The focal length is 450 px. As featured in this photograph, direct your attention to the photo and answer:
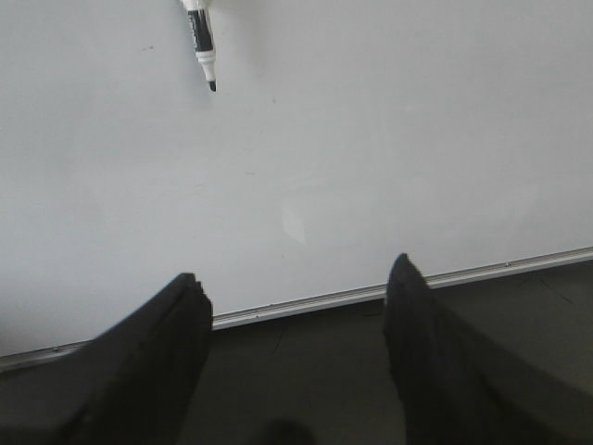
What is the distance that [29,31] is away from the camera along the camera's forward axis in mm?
335

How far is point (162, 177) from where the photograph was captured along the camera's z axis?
1.313 ft

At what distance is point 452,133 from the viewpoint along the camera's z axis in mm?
419

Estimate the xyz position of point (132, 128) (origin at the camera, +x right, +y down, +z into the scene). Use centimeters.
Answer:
(-13.6, -6.1, 37.8)

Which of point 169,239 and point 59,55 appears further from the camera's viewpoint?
point 169,239

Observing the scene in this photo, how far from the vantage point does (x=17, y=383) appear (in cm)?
6.8

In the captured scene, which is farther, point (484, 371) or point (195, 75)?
point (195, 75)

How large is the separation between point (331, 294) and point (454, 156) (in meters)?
0.190

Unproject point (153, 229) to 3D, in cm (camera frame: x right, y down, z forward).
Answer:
(-13.3, 2.5, 42.2)

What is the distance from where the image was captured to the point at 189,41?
13.94 inches

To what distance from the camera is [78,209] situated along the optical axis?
40.2cm

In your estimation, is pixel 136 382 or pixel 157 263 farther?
pixel 157 263

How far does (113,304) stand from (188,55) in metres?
0.255

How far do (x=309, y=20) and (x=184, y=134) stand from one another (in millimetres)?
138

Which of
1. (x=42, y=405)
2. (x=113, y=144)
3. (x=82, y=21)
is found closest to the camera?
(x=42, y=405)

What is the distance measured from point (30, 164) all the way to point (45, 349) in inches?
7.98

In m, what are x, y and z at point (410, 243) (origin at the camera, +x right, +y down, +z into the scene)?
(0.118, 0.043, 0.470)

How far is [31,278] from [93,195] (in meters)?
0.107

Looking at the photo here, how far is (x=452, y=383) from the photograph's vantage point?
0.079m

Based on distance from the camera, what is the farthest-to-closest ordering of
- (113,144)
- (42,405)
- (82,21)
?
(113,144) → (82,21) → (42,405)

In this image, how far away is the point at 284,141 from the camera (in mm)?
401

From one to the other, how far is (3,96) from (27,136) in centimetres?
3.4

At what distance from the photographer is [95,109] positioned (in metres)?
0.367
